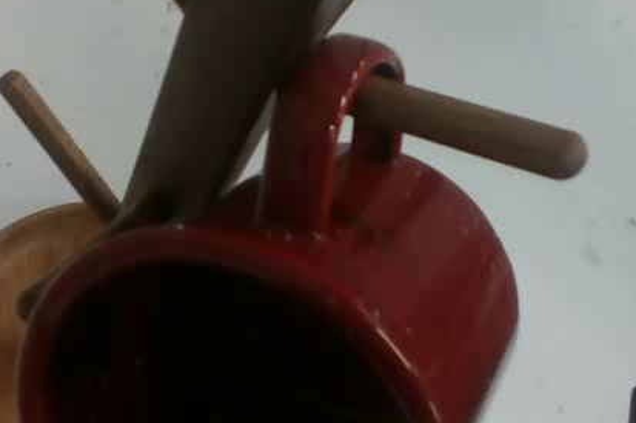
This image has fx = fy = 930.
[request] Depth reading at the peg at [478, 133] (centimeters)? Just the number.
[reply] 17.2
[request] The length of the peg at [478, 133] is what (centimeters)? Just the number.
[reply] 4.5
